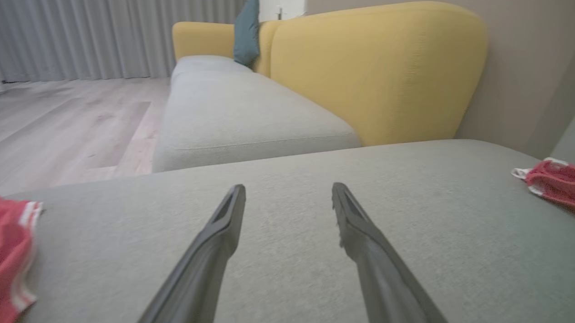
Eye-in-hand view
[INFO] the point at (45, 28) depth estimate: 97.6 inches
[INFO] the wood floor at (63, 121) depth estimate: 58.6 inches
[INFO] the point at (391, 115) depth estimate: 24.5 inches
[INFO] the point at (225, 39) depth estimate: 96.8 inches
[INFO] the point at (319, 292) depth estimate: 6.7 inches
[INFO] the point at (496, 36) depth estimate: 24.2 inches
